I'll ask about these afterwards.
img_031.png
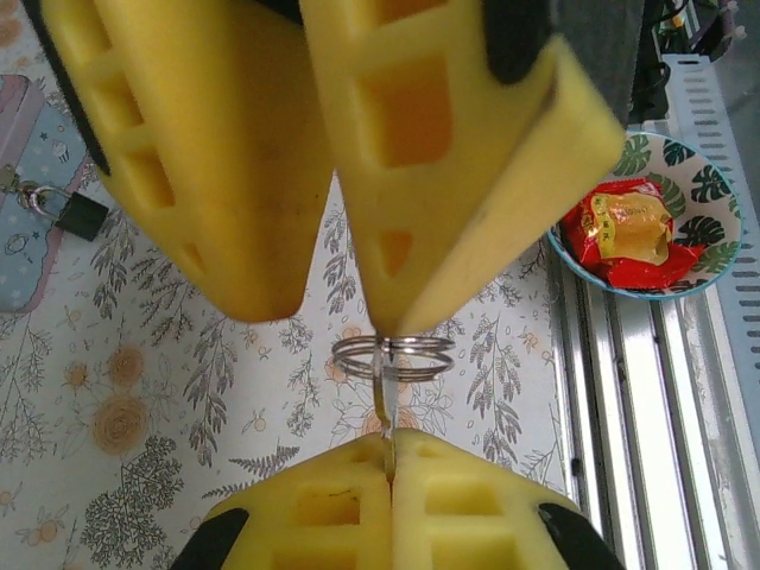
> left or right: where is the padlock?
left
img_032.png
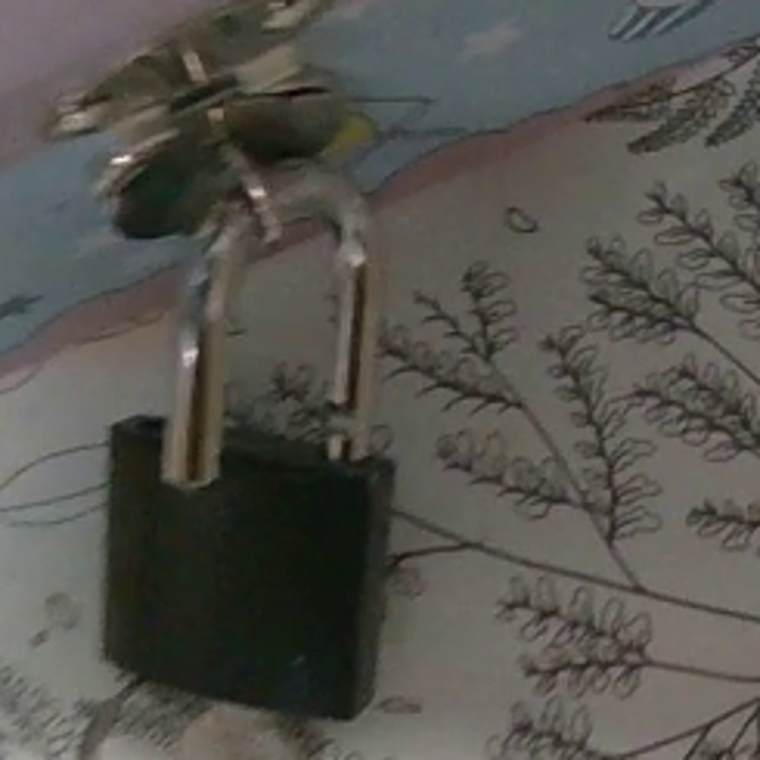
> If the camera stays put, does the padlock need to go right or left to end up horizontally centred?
right
